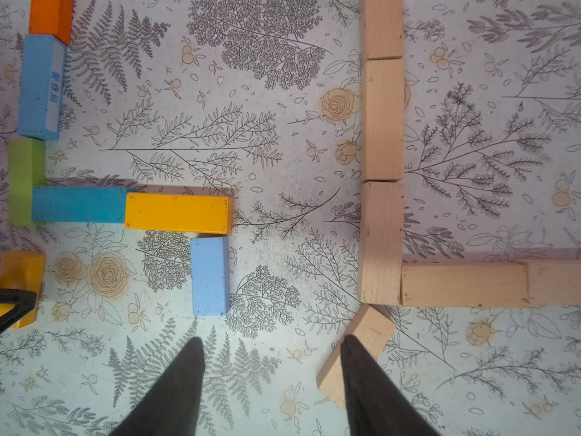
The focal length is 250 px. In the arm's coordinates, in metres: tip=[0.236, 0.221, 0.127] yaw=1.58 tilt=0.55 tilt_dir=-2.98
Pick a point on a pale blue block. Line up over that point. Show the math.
Pale blue block: pixel (209, 275)
Where the gripper would land: (284, 287)
Error right in the image ≈ -0.062 m
Error up in the image ≈ 0.011 m
Image right, in the arm's axes = (cos(yaw), sin(yaw)) = (cos(1.58), sin(1.58)) = (-0.009, 1.000)
Image up, in the arm's axes = (-sin(yaw), cos(yaw)) = (-1.000, -0.009)
Move = error right × image right + error up × image up = -0.062 × (-0.009, 1.000) + 0.011 × (-1.000, -0.009) = (-0.010, -0.062) m
New position = tip + move = (0.236, 0.221) + (-0.010, -0.062) = (0.226, 0.159) m
Distance to move = √((-0.010)² + (-0.062)²) = 0.063 m
Lined up already (within 0.02 m)? 0.063 ≥ 0.02, so no
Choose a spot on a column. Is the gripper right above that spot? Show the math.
Column: pixel (381, 151)
Where the gripper would land: (284, 287)
Error right in the image ≈ 0.077 m
Error up in the image ≈ 0.104 m
Image right, in the arm's axes = (cos(yaw), sin(yaw)) = (cos(1.58), sin(1.58)) = (-0.009, 1.000)
Image up, in the arm's axes = (-sin(yaw), cos(yaw)) = (-1.000, -0.009)
Move = error right × image right + error up × image up = 0.077 × (-0.009, 1.000) + 0.104 × (-1.000, -0.009) = (-0.105, 0.076) m
New position = tip + move = (0.236, 0.221) + (-0.105, 0.076) = (0.131, 0.297) m
Distance to move = √((-0.105)² + 0.076²) = 0.130 m
Lined up (within 0.02 m)? 0.130 ≥ 0.02, so no
